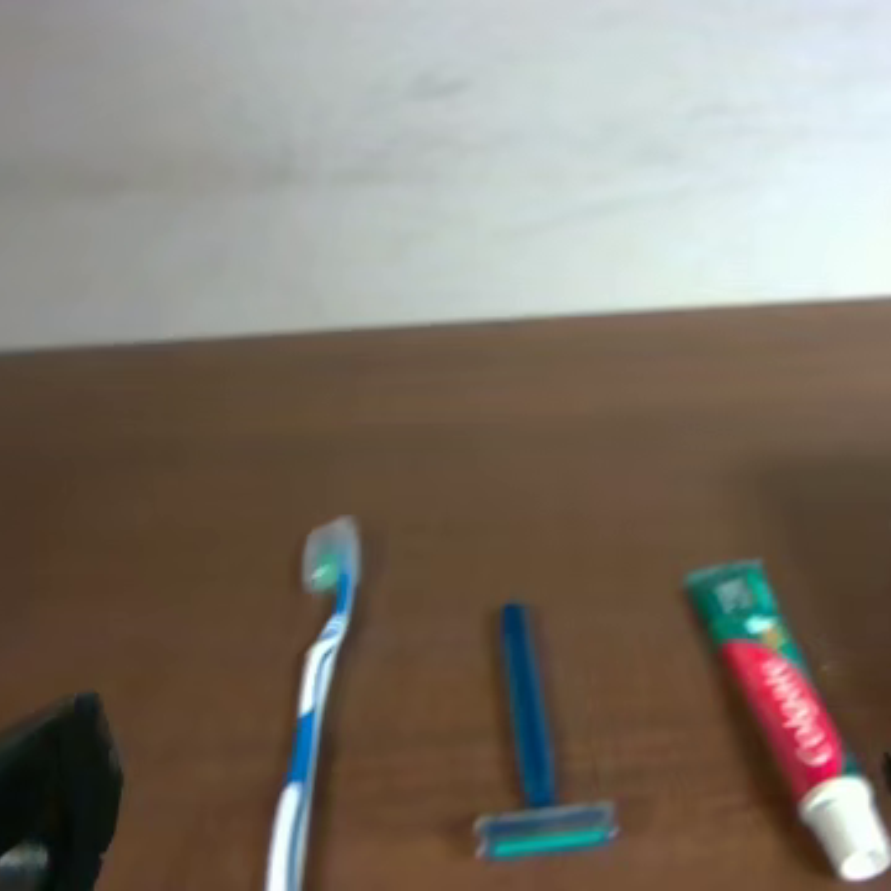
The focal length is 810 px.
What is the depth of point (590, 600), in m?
0.360
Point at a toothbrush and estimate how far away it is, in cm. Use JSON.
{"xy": [330, 558], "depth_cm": 38.3}
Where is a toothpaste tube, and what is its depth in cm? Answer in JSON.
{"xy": [733, 595], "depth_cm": 34.0}
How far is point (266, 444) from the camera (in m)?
0.493
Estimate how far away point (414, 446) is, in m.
0.480
